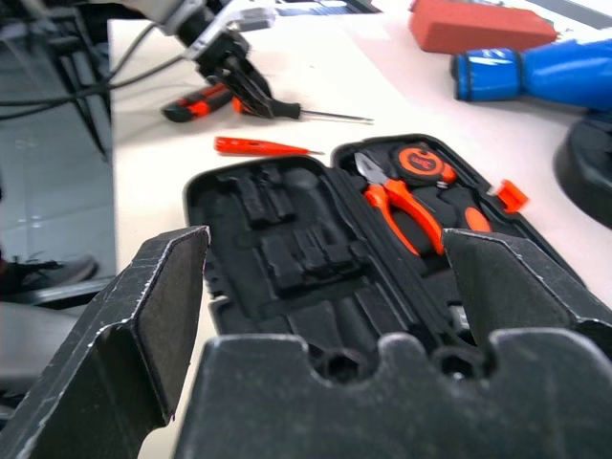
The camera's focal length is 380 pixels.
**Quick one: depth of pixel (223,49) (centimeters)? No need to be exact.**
39 cm

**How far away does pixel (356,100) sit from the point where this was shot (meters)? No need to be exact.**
0.52 m

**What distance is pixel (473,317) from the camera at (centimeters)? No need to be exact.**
9 cm

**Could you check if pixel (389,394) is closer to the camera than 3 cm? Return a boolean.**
false

